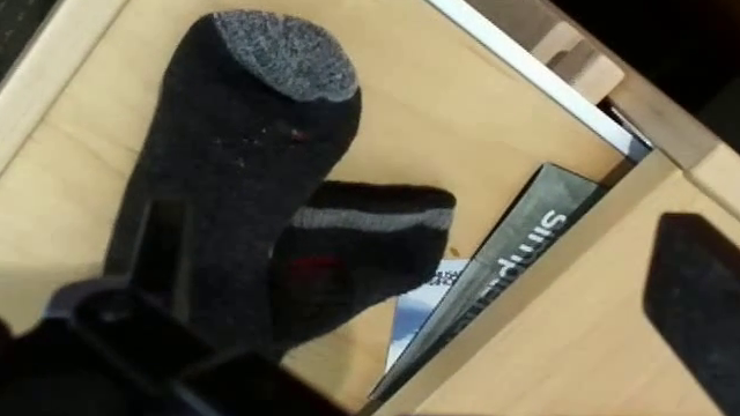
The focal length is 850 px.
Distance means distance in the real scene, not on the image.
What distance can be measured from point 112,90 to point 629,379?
10.89 inches

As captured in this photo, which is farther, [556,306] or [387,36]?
[556,306]

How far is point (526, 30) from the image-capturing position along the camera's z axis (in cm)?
42.9

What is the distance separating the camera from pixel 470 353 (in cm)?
40.4

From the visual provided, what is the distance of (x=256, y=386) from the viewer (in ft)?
0.306

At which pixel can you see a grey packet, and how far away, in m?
(505,259), 0.414 m

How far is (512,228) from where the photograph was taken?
1.329 ft

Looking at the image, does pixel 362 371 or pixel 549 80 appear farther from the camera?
pixel 362 371

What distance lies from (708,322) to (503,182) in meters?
0.246

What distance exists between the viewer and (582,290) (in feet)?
1.284

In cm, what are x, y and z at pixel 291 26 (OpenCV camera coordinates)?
(-3.1, -7.2, 32.9)

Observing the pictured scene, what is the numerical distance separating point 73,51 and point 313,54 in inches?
3.69

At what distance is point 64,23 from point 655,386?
0.320m

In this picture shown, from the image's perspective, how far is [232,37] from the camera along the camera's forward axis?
32.2 cm

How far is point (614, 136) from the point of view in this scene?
0.388 meters

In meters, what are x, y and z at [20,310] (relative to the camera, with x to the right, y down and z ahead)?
(-0.161, 0.048, 0.381)

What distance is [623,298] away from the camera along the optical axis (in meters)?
0.398
